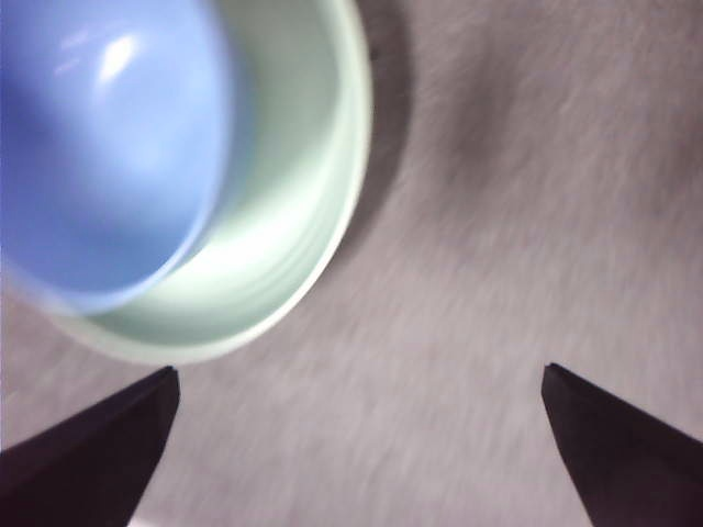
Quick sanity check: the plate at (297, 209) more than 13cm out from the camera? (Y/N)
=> Y.
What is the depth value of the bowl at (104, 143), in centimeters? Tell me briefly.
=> It's roughly 23.9cm from the lens.
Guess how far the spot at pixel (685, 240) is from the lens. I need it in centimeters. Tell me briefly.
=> 17.8cm or so.
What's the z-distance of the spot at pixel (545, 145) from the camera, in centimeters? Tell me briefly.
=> The spot at pixel (545, 145) sits about 18.7cm away.
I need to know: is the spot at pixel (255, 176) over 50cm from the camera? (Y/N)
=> N.
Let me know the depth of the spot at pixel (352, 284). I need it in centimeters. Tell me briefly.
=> I'd estimate 21.8cm.
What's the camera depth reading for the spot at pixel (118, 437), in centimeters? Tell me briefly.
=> Roughly 9.7cm.
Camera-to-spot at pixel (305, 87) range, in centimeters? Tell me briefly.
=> 21.0cm, roughly.
